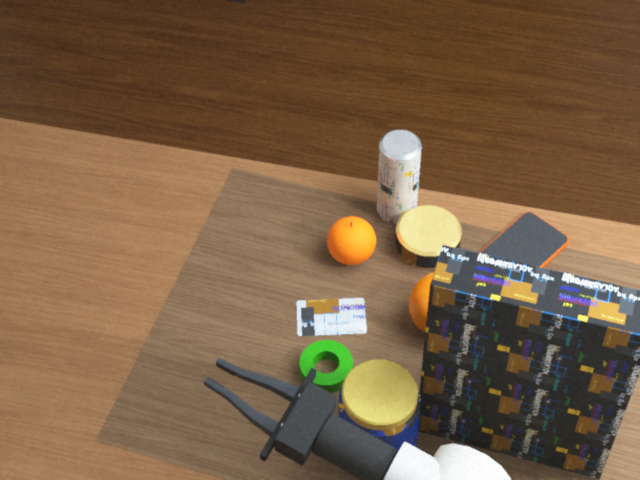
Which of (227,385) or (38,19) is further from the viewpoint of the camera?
(38,19)

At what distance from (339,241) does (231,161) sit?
0.243 metres

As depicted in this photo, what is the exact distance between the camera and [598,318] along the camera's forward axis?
1.099m

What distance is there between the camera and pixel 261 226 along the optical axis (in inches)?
61.01

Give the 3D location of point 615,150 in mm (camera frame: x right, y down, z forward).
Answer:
(672, -204, 2630)

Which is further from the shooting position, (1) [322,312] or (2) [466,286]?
(1) [322,312]

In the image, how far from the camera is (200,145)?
2661 mm

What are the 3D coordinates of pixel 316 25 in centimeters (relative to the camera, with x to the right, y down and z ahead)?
(-0.9, -54.0, 291.1)

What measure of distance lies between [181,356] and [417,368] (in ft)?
0.951

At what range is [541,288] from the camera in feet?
3.682

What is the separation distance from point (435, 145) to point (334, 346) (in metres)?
1.313

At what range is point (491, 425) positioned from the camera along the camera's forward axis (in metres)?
1.293

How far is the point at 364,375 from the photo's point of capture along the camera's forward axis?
4.097 feet

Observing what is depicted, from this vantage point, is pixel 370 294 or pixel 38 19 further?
pixel 38 19

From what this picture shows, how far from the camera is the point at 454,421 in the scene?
131.0cm

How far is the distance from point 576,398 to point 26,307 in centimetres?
70.1

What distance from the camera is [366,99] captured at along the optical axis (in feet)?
9.005

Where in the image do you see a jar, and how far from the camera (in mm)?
(382, 402), 1228 mm

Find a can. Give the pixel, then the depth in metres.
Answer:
(426, 235), 1.491 metres
